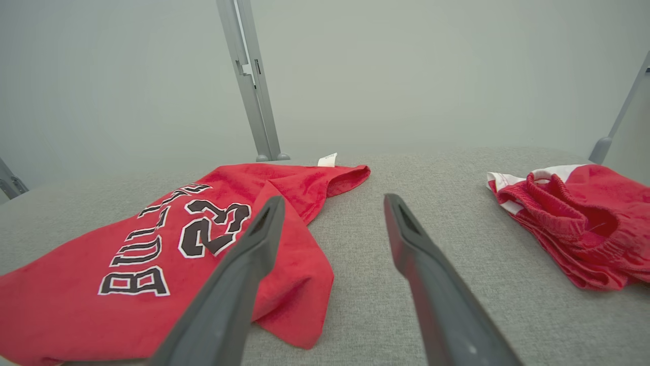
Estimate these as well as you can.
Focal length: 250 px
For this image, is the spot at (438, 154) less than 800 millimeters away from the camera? yes
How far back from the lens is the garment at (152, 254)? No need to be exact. 234 millimeters
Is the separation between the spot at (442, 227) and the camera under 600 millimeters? yes
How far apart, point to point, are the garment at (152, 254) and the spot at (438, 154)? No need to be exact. 409 millimeters
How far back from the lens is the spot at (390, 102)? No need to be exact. 659 millimeters
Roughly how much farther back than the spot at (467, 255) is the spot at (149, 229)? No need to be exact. 35 millimeters
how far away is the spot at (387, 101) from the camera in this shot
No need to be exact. 658 millimeters
